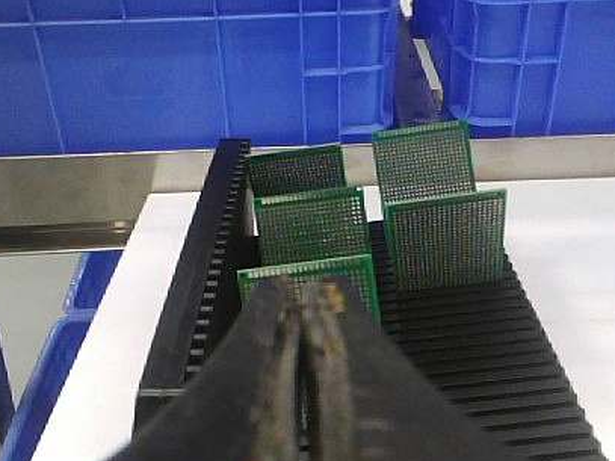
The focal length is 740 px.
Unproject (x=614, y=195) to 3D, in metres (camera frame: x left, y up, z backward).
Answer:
(-0.242, 0.028, -0.589)

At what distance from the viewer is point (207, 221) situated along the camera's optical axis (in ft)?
1.21

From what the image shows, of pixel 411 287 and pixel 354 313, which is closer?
pixel 354 313

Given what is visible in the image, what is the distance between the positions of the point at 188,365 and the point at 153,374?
0.044 feet

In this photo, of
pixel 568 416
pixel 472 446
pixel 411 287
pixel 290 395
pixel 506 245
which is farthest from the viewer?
pixel 506 245

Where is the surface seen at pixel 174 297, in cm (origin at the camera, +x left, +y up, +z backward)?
(5.6, -2.8, -31.4)

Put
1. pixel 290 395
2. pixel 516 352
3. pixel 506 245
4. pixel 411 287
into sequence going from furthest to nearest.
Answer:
pixel 506 245
pixel 411 287
pixel 516 352
pixel 290 395

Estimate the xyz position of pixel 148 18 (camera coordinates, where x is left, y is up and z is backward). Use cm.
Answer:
(11.9, 15.9, -54.5)

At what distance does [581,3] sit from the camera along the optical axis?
1.798 feet

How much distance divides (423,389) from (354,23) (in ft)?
1.63

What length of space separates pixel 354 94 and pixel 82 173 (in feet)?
0.77

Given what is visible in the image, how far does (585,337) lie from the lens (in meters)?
0.43

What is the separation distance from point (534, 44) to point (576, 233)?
0.15m

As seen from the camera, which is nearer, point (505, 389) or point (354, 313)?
point (354, 313)

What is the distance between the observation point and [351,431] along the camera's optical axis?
0.257 feet

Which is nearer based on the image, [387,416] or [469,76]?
[387,416]

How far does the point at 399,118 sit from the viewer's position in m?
0.65

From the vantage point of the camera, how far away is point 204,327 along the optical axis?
11.74 inches

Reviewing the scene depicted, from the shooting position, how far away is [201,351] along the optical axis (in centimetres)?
28.4

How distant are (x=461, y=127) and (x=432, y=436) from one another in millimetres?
398

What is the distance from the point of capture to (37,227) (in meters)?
0.65

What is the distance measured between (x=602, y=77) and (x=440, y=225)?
28.3 centimetres

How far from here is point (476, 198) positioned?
37.7 centimetres
